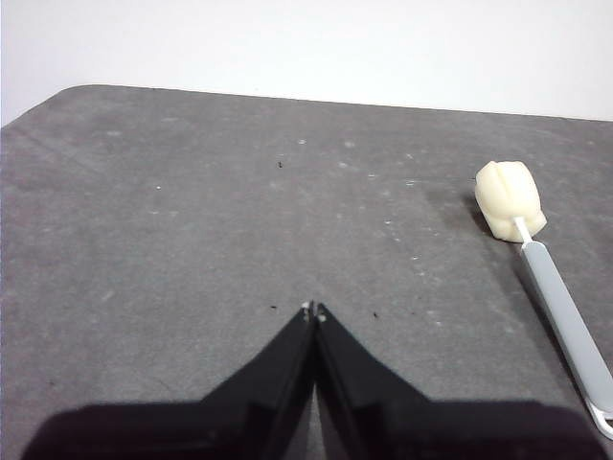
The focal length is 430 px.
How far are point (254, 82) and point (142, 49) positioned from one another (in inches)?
7.08

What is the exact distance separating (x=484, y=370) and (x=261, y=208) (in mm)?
244

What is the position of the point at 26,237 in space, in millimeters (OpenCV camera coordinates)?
(-232, 5, 353)

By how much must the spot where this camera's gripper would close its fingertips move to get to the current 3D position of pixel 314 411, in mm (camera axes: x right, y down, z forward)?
(-1, 71, 118)

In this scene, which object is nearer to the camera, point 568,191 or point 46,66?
point 568,191

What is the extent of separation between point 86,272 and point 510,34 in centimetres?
70.3

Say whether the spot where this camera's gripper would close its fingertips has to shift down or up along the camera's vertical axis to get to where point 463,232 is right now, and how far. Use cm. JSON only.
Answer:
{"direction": "up", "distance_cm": 2.8}

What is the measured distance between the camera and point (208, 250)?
35.9cm

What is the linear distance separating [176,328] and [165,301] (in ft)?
0.093

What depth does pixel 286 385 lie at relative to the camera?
0.085 m

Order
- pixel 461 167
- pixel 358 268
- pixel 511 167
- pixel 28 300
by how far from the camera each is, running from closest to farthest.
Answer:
pixel 28 300, pixel 358 268, pixel 511 167, pixel 461 167

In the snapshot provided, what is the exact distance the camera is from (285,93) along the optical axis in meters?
0.736

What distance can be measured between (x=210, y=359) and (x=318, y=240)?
15.6 cm

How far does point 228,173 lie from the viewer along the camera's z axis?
1.582 feet

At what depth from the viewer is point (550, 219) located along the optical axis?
0.459 m

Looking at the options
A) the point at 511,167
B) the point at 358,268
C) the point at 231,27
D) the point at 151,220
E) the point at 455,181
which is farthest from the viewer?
the point at 231,27

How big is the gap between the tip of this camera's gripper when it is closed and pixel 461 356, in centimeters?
19.5

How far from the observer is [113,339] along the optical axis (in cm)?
27.1

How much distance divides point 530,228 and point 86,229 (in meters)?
0.390

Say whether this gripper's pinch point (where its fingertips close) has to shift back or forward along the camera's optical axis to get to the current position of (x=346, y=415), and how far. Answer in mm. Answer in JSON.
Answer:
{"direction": "back", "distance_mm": 44}

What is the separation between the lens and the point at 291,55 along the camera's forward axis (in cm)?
70.3

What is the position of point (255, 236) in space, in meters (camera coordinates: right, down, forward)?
(-0.052, 0.005, 0.382)

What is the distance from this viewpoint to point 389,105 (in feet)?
2.498

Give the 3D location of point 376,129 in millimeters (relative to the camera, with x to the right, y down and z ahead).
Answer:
(95, -151, 652)

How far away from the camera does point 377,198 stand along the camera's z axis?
1.525 ft

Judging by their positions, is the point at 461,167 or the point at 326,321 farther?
the point at 461,167

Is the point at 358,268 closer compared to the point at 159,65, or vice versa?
the point at 358,268
